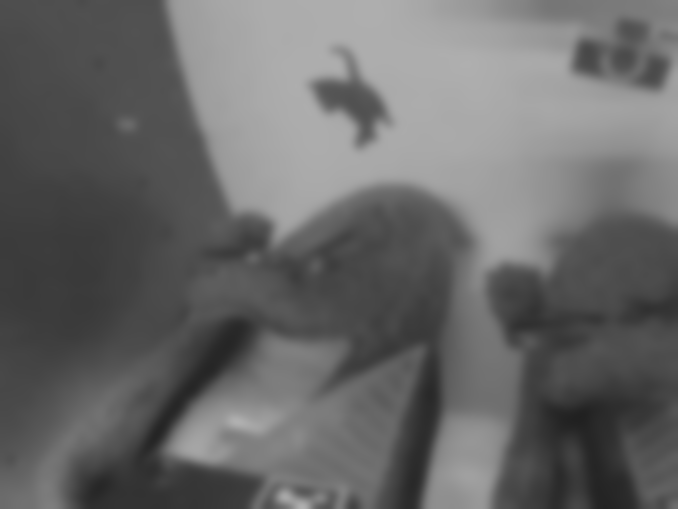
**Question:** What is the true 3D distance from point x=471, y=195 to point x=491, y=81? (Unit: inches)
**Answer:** 2.7

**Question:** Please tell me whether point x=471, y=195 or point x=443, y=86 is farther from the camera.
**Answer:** point x=471, y=195

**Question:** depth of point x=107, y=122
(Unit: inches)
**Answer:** 8.3

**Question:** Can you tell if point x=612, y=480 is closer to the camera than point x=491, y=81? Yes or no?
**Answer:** Yes.

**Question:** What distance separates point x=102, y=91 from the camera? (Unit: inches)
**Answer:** 8.0

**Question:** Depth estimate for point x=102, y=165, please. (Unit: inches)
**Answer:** 8.3

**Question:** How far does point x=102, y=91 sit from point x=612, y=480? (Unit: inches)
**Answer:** 9.1

